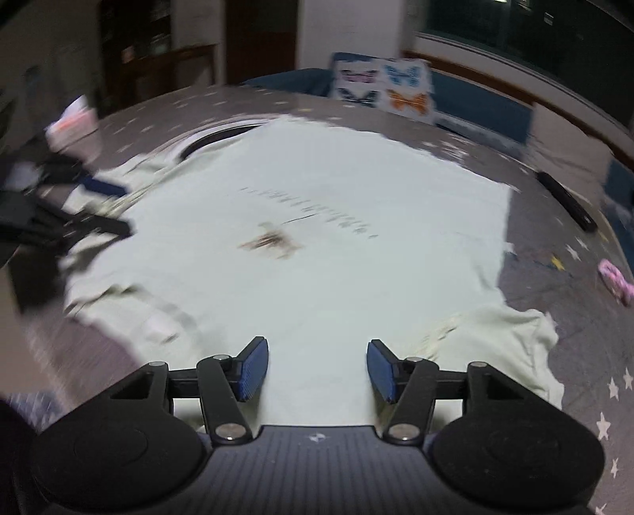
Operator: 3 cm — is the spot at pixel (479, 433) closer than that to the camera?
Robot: no
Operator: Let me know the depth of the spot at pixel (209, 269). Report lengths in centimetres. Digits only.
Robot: 21.4
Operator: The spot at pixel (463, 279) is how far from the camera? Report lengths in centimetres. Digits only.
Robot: 22.2
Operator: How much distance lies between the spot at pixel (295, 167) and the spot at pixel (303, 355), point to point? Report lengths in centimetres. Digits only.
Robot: 24.1
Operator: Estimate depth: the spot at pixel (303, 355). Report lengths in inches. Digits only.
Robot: 6.8
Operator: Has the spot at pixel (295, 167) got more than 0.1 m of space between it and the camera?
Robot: yes
